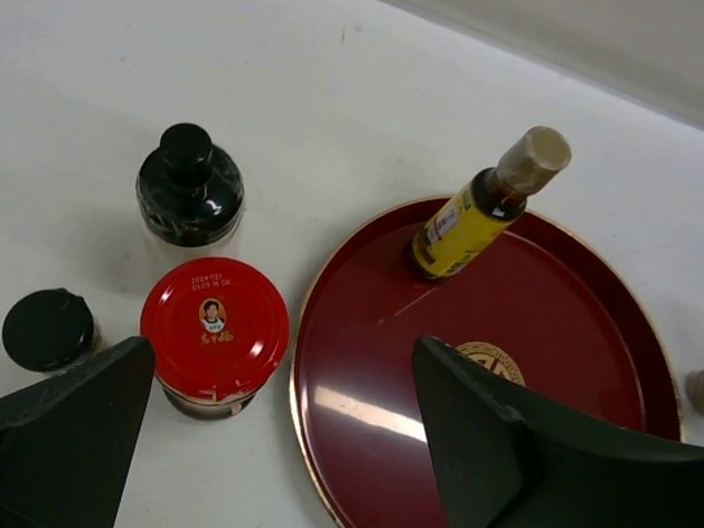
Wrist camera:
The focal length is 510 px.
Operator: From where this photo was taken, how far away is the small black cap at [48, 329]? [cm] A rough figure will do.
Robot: The camera is 24 centimeters from the small black cap at [48, 329].
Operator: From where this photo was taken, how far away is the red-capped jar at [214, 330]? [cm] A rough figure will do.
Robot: The camera is 22 centimeters from the red-capped jar at [214, 330].
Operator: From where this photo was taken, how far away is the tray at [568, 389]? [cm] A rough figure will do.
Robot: The camera is 39 centimeters from the tray at [568, 389].
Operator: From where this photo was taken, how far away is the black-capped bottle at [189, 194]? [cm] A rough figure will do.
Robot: The camera is 26 centimeters from the black-capped bottle at [189, 194].
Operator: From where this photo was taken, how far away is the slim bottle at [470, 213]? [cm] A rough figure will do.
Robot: The camera is 32 centimeters from the slim bottle at [470, 213].
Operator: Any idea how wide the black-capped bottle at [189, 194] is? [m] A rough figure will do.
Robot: 0.06 meters, roughly.
